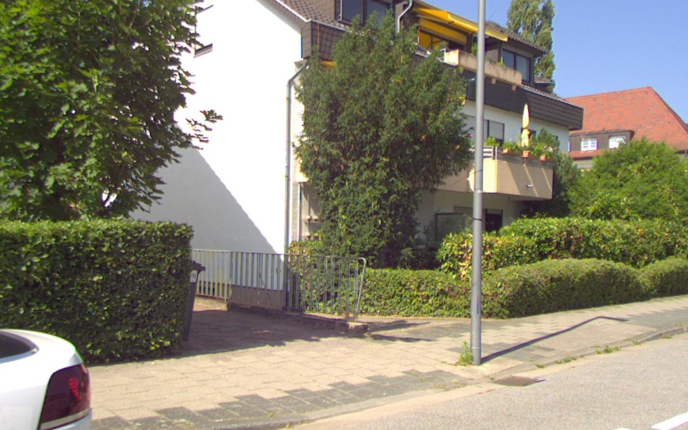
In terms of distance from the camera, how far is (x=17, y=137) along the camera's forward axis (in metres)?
6.96

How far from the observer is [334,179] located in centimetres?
1426

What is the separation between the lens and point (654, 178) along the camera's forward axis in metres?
20.6

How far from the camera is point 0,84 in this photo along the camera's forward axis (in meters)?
6.59

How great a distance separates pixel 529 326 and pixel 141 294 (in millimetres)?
6735

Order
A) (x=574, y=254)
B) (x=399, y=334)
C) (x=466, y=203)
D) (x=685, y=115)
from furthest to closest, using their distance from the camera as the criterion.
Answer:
1. (x=685, y=115)
2. (x=466, y=203)
3. (x=574, y=254)
4. (x=399, y=334)

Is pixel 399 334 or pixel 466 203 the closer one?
pixel 399 334

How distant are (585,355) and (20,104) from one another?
7.93 m

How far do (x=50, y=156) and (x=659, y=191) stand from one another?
1803cm

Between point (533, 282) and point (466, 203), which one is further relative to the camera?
point (466, 203)

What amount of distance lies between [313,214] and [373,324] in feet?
19.4

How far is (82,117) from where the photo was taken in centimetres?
804

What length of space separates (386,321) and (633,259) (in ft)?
30.9

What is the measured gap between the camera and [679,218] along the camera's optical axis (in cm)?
1979

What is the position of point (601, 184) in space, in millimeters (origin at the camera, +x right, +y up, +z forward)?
(7861, 900, 20539)

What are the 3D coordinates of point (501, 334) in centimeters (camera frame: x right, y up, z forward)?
(240, -178, 1003)

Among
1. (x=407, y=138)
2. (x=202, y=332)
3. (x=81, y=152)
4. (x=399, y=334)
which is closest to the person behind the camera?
(x=81, y=152)

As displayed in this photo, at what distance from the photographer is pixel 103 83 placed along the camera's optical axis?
716 centimetres

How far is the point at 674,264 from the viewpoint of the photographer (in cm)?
1760

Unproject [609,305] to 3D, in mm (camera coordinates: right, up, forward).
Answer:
(5662, -1880, 14251)

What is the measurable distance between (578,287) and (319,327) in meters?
6.66

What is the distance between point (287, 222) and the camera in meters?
16.0
